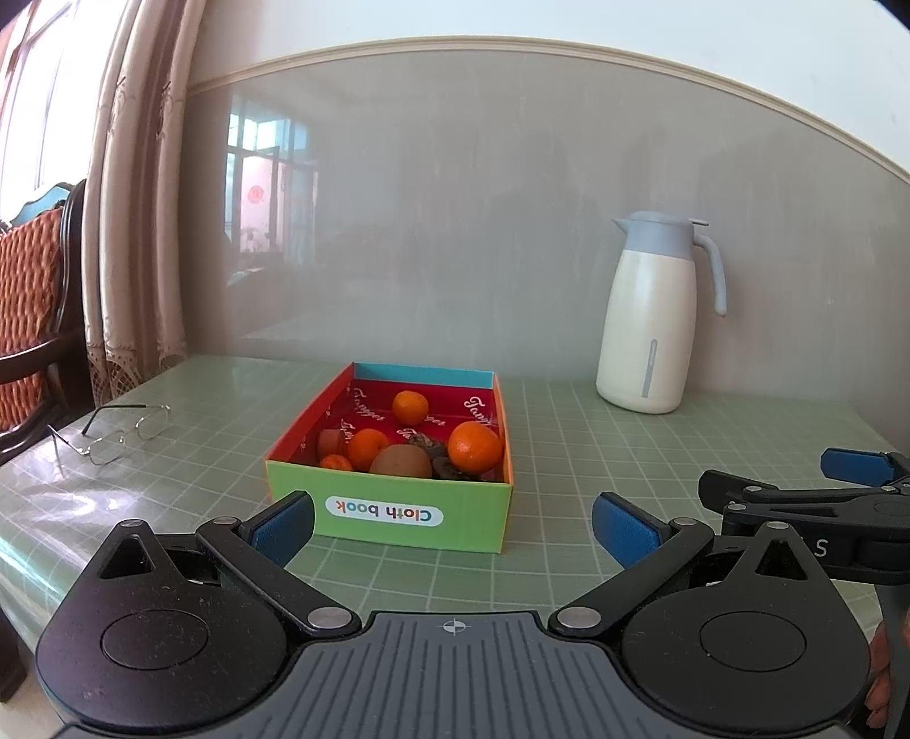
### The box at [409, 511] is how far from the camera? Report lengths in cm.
26.4 cm

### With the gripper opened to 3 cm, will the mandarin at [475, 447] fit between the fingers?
no

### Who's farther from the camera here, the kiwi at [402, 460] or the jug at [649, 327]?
the jug

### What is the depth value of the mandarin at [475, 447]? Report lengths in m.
0.308 m

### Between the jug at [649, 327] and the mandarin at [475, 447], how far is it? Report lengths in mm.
319 mm

